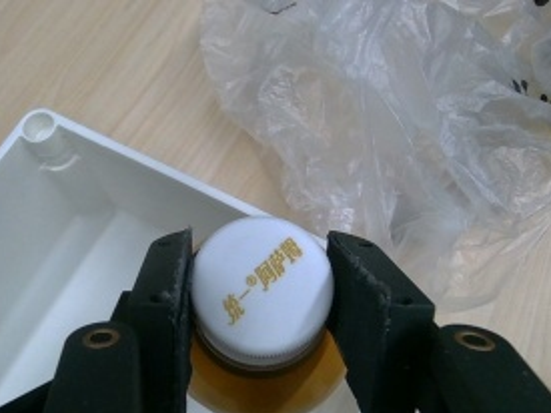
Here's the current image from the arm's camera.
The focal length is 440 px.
Q1. How wide should I open the fingers to get around the white cap @ (261, 269) in inches?
A1. About 1.1 in, judging by the image.

Q2. Give the depth of the plastic bag @ (435, 109) relative to the camera. I need it in inches.
A2. 8.3 in from the camera.

Q3. Length of the straight line joining the white cap @ (261, 269) and the bottle @ (265, 355) in inches?
A3. Straight line: 0.7 in.

